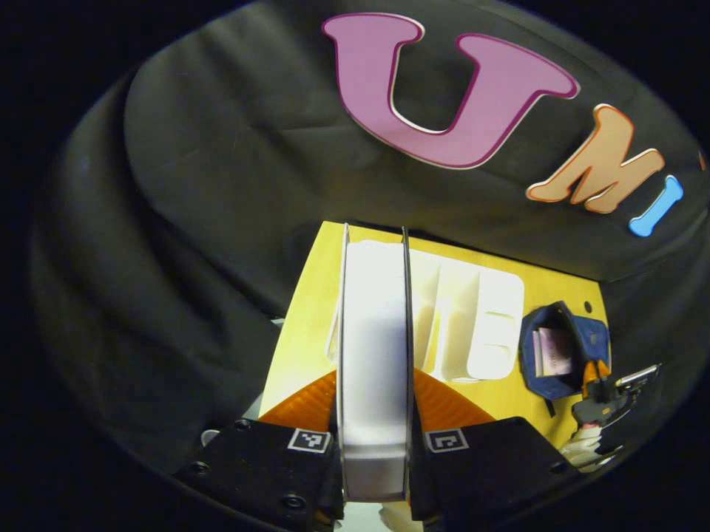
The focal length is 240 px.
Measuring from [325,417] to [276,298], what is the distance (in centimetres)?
79.8

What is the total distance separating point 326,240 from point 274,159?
309mm

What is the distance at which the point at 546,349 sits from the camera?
1.519 feet

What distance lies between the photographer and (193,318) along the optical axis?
1.714ft

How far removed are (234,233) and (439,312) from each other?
577 mm

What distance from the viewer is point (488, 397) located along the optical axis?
1.483 ft

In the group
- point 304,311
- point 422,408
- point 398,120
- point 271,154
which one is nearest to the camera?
point 422,408

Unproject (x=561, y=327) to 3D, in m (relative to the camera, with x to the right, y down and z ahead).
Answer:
(0.620, 0.213, 0.491)

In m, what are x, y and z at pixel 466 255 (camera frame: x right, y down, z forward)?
(0.349, -0.040, 0.687)

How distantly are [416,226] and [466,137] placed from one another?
34.9 cm

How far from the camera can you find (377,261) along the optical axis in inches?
5.26

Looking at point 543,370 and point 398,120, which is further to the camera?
point 543,370

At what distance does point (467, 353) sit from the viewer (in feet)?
1.281

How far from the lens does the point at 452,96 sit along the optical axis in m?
0.237

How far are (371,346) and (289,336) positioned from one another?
482mm

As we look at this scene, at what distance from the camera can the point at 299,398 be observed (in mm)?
97

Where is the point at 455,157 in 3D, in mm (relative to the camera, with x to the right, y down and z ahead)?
(170, -217, 346)

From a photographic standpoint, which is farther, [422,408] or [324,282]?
[324,282]

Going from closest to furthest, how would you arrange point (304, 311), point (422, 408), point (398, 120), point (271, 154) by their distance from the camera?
1. point (422, 408)
2. point (398, 120)
3. point (271, 154)
4. point (304, 311)

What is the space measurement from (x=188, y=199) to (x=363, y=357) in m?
0.481

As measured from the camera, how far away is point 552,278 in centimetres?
66.7

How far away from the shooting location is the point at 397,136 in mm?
343

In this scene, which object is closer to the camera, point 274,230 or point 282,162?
point 282,162
